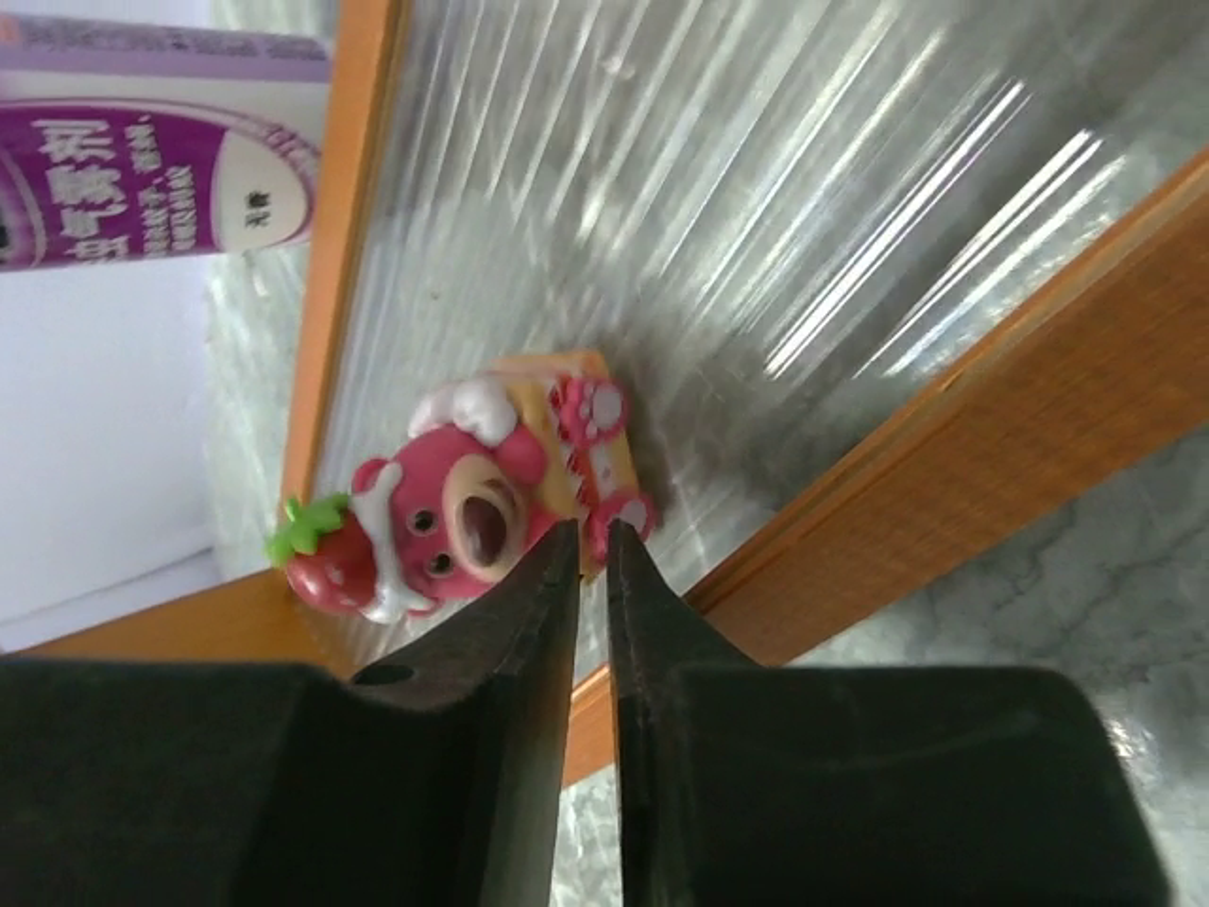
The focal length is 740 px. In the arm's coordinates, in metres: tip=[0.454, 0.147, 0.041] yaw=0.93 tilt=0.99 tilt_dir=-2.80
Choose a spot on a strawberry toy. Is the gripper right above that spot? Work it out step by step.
Strawberry toy: at (322, 547)
Where the gripper would land: (609, 535)
Offset right in the picture: about -0.021 m
Offset up in the picture: about 0.006 m
Picture right, in the arm's axes = (cos(yaw), sin(yaw)) = (cos(0.93), sin(0.93)) = (0.598, 0.802)
Picture up, in the arm's axes = (-sin(yaw), cos(yaw)) = (-0.802, 0.598)
Move = offset right * picture right + offset up * picture up = -0.021 * (0.598, 0.802) + 0.006 * (-0.802, 0.598) = (-0.017, -0.013) m
Goal = tip + move = (0.454, 0.147) + (-0.017, -0.013) = (0.437, 0.134) m
Distance to move = sqrt((-0.017)^2 + (-0.013)^2) = 0.021 m
Lined up (within 0.02 m)? 0.021 >= 0.02, so no
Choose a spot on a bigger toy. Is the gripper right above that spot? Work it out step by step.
Bigger toy: at (518, 448)
Where the gripper would land: (609, 535)
Offset right in the picture: about -0.013 m
Offset up in the picture: about 0.018 m
Picture right, in the arm's axes = (cos(yaw), sin(yaw)) = (cos(0.93), sin(0.93)) = (0.598, 0.802)
Picture up, in the arm's axes = (-sin(yaw), cos(yaw)) = (-0.802, 0.598)
Move = offset right * picture right + offset up * picture up = -0.013 * (0.598, 0.802) + 0.018 * (-0.802, 0.598) = (-0.022, 0.000) m
Goal = tip + move = (0.454, 0.147) + (-0.022, 0.000) = (0.432, 0.147) m
Distance to move = sqrt((-0.022)^2 + 0.000^2) = 0.022 m
Lined up (within 0.02 m)? 0.022 >= 0.02, so no
